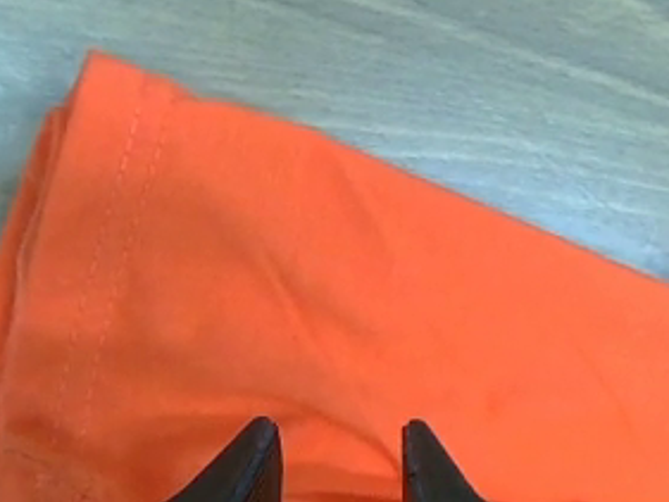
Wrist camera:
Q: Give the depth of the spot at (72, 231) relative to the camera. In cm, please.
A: About 19.2 centimeters
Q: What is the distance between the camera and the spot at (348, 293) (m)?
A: About 0.210 meters
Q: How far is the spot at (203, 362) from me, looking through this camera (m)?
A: About 0.202 meters
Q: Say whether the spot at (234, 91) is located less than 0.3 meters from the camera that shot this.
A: Yep
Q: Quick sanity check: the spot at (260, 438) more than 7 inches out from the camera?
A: Nope
